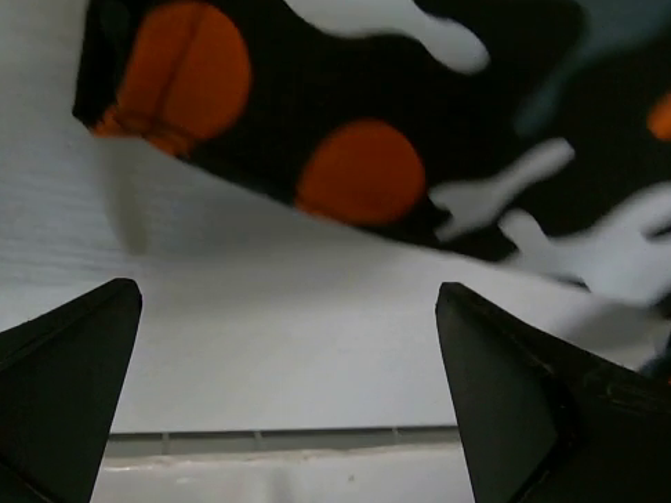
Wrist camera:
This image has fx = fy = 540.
Of the two, the point at x=321, y=236 and the point at x=102, y=129, the farther is the point at x=321, y=236.
From the viewpoint of this photo, the point at x=287, y=140 is 117 mm away.
The camera's distance to the point at x=234, y=176 is greater than its distance to the point at x=587, y=477 by 48 mm.
Relative to the camera, the point at x=381, y=303 sits at a depth of 194 mm.
distance from the point at x=287, y=140 to the point at x=381, y=303 is roughly 92 mm
The point at x=587, y=477 lies at a distance from the point at x=234, y=176 of about 87 mm.
The Euclidean distance from the point at x=102, y=129 to the point at x=365, y=122 measures 55 mm.
